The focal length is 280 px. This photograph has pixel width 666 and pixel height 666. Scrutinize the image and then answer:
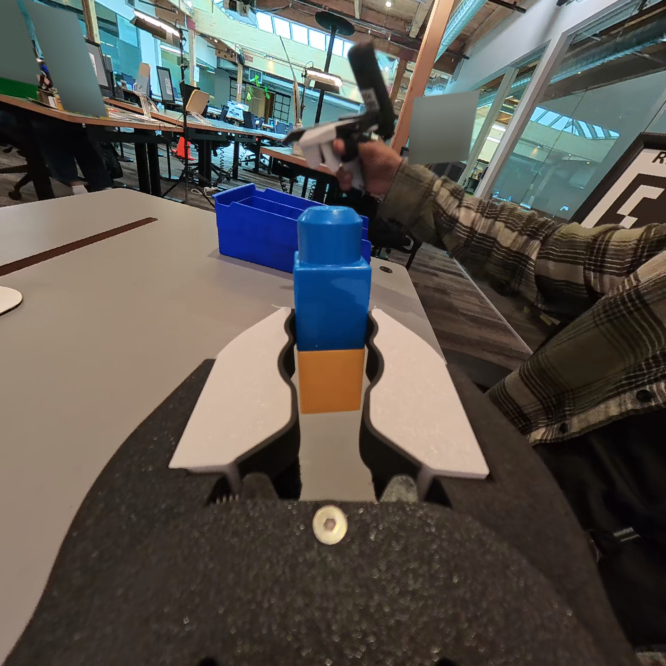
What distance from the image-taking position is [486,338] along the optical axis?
2.276 meters

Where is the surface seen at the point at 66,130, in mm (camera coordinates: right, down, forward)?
(-1848, -1403, 1934)

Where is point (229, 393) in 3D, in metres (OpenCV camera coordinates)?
(-0.030, 0.017, 0.080)

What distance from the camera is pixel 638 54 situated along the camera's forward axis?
2686 mm

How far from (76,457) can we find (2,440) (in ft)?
0.166

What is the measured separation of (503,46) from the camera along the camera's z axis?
3.997m

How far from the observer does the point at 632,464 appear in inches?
10.15

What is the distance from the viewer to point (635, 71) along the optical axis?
2672 millimetres

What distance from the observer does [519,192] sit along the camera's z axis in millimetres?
3651

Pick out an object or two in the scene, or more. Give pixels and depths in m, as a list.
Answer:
- blue block (331, 288): 0.112 m
- grey table (108, 306): 0.334 m
- blue bin (259, 230): 0.492 m
- orange block (330, 380): 0.133 m

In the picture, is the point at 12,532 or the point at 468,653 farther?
the point at 12,532

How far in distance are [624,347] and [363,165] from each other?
421 mm

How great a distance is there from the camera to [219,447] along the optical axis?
0.216 feet

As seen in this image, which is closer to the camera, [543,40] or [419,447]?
[419,447]

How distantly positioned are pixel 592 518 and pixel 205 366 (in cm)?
36.2

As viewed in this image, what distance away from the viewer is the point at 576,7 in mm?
2759

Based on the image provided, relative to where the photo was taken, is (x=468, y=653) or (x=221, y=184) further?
(x=221, y=184)

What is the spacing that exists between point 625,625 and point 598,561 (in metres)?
0.037
